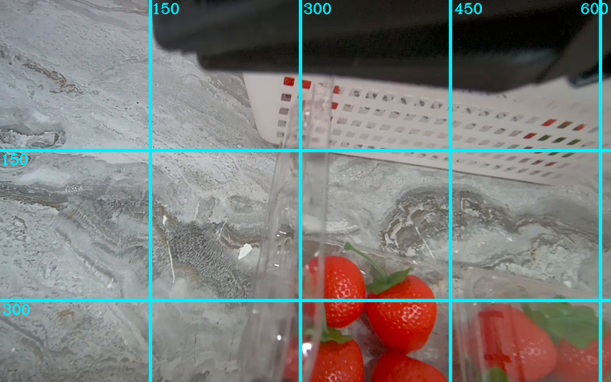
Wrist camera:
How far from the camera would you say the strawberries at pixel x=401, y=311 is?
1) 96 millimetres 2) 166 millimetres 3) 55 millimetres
2
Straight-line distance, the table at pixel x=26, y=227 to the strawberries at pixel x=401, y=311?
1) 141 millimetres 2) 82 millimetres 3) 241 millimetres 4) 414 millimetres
3
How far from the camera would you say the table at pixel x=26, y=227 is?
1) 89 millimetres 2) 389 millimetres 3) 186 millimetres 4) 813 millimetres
3
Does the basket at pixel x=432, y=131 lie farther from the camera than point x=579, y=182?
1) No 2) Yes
1
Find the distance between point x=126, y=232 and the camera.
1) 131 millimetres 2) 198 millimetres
2
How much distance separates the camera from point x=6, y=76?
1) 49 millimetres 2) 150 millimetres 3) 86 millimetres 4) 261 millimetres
4
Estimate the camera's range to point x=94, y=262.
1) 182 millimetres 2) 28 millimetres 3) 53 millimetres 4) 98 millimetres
1
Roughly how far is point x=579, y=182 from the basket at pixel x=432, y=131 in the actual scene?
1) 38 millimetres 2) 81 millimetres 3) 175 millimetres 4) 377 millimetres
3
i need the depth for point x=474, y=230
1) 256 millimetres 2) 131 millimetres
1
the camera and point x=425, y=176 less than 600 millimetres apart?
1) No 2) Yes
2
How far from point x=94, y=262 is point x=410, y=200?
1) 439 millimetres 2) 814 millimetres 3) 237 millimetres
3
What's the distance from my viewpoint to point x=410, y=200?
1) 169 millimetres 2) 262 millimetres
2
